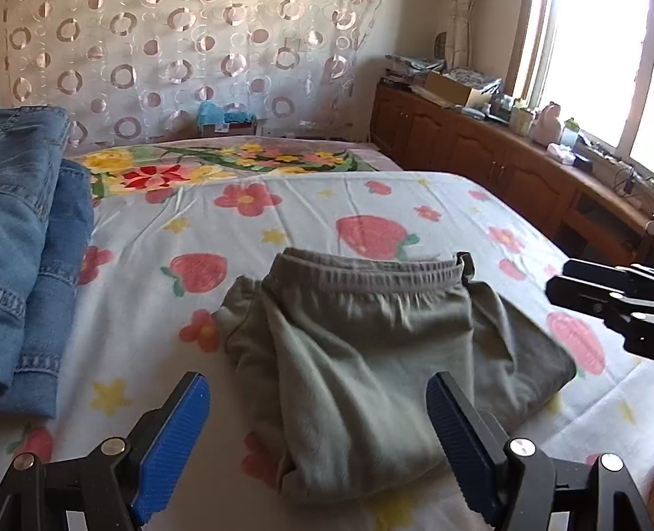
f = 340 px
Compute the depth of the strawberry-print bed sheet @ column 325, row 207 in camera coordinates. I need it in millimeters. Number only.
Answer:
376
Estimate depth: the spot at column 531, row 106. I need it in millimeters. Number only.
Answer:
1686
Tell me the depth offset from the spot at column 485, row 259 to the spot at column 262, row 11. I need it in millimeters. Number only.
Answer:
1262
